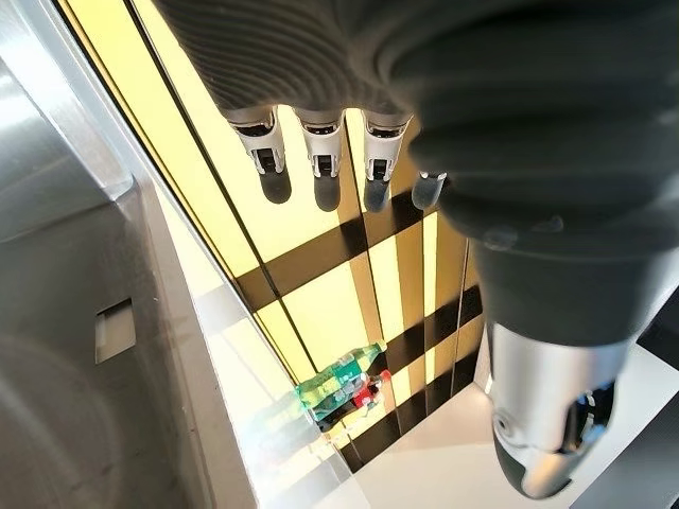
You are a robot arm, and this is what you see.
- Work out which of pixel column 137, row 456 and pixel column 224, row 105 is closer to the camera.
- Pixel column 224, row 105
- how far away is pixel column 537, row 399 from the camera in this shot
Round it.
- 4 inches
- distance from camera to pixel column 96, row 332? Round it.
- 7 inches
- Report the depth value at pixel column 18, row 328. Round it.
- 8 inches
